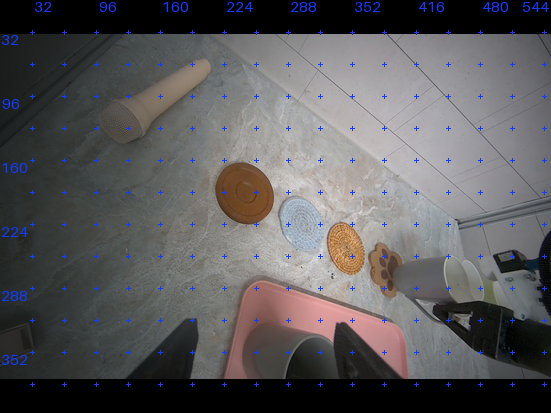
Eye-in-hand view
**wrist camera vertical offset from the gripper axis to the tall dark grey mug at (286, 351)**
4.6 inches down

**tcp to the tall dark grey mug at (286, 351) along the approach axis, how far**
about 2.2 inches

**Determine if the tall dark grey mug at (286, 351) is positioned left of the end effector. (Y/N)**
N

